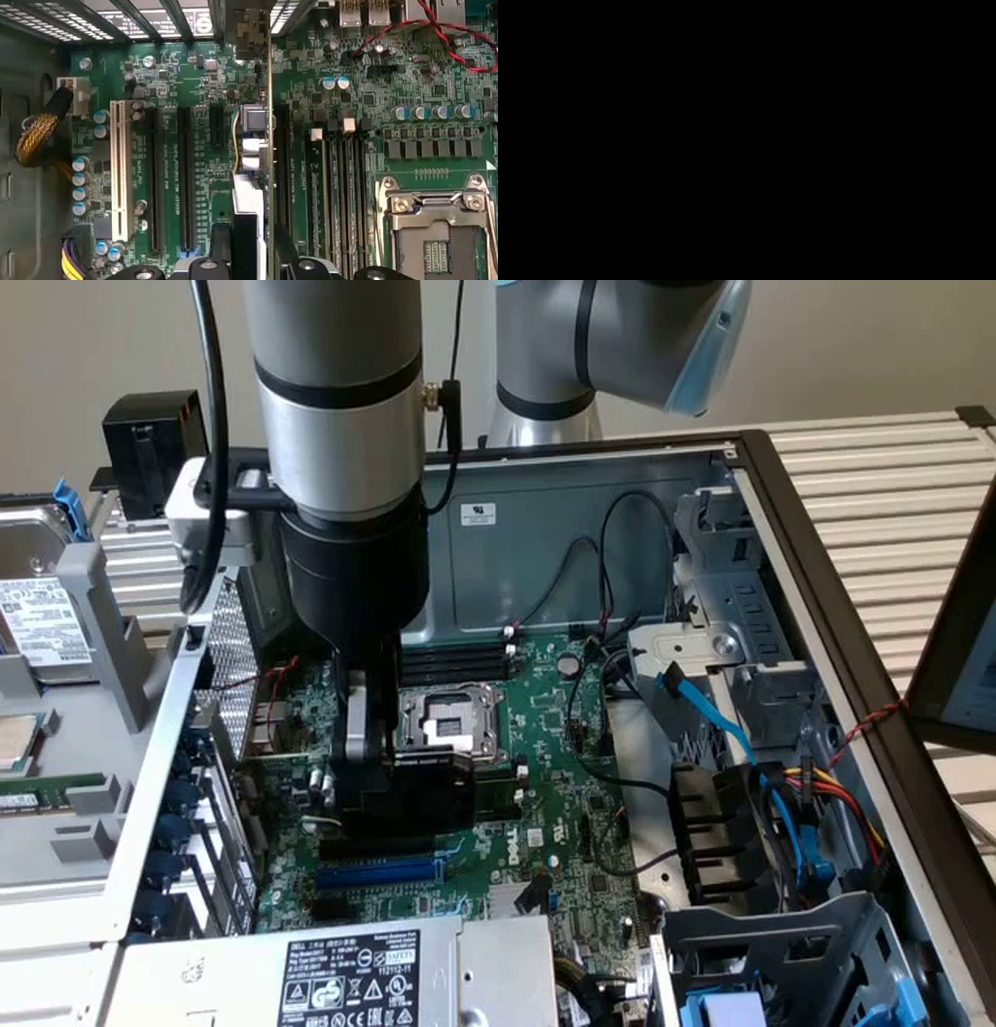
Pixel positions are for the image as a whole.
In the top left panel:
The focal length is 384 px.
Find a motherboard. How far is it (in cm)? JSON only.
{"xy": [367, 78], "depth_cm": 24.6}
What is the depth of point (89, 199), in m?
0.243
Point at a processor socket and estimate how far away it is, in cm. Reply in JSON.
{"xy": [434, 243], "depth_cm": 23.9}
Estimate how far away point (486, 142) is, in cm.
24.3
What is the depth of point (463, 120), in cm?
24.4
